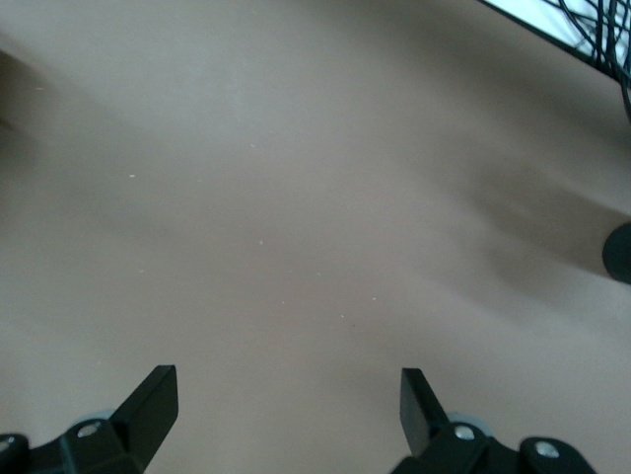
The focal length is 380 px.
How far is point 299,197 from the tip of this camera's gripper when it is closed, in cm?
42.7

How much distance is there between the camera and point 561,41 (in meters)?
0.53

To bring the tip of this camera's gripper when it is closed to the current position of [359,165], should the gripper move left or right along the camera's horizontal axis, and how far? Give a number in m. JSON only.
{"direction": "right", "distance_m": 0.072}

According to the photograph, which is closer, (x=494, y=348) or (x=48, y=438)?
(x=494, y=348)

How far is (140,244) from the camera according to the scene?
0.59 m

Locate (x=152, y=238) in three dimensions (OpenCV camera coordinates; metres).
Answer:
(-0.257, 0.000, 0.590)

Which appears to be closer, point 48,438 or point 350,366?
point 350,366

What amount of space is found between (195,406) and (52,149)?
46.2cm

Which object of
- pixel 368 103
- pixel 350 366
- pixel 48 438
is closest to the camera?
pixel 368 103

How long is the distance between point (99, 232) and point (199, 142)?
8.43 inches

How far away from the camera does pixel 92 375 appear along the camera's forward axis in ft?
2.04

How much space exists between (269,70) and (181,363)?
0.47 meters

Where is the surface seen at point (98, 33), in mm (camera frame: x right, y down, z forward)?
(-328, -306, 563)

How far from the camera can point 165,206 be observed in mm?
584

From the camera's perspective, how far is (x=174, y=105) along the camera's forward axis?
56.8 centimetres

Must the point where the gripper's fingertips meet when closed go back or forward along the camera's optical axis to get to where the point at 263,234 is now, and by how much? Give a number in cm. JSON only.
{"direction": "forward", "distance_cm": 41.7}

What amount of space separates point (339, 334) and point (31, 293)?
501 mm

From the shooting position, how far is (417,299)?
0.58 m

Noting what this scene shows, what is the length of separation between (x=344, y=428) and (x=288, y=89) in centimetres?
53.1

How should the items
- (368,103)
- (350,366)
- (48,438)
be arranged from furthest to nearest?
(48,438) > (350,366) > (368,103)

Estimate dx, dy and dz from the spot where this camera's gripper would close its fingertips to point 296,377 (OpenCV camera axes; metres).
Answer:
(-0.024, 0.160, 0.439)

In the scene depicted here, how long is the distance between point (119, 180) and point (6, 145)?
18.7 centimetres

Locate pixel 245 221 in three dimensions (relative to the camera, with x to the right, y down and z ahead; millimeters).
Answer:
(-109, -26, 580)

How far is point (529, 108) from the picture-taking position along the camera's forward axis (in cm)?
54.4

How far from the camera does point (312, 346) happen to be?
23.46 inches

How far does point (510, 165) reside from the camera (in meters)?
0.55
